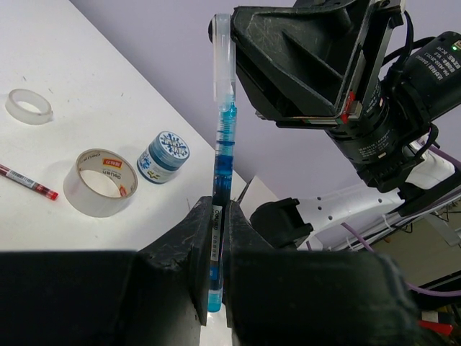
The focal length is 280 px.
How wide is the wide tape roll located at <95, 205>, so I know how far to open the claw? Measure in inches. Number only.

3.1

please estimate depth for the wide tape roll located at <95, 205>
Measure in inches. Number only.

14.1

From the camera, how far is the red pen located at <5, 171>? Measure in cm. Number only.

32.5

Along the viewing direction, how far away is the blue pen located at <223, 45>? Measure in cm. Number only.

13.6

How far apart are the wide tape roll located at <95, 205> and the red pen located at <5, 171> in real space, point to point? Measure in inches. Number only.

4.1

